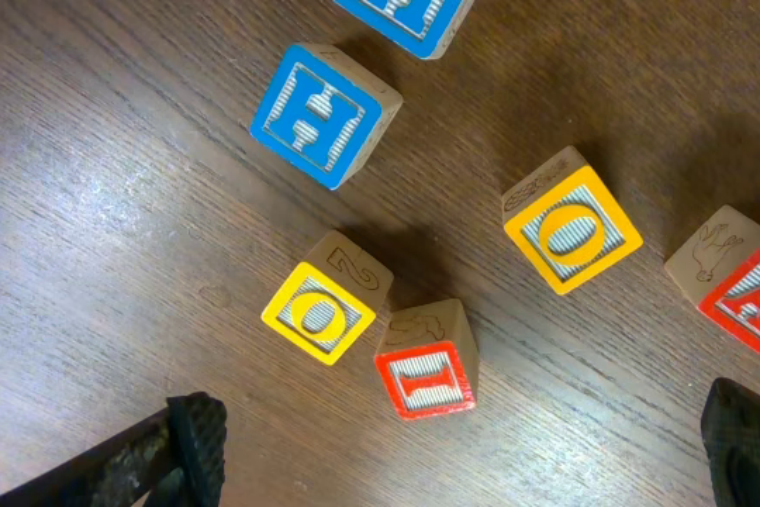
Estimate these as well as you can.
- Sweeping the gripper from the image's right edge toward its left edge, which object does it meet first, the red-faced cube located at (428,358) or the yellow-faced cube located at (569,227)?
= the yellow-faced cube
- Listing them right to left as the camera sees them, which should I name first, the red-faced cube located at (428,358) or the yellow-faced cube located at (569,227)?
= the yellow-faced cube
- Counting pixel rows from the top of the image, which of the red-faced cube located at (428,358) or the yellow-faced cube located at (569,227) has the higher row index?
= the red-faced cube
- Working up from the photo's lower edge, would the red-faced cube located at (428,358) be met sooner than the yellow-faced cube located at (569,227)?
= yes
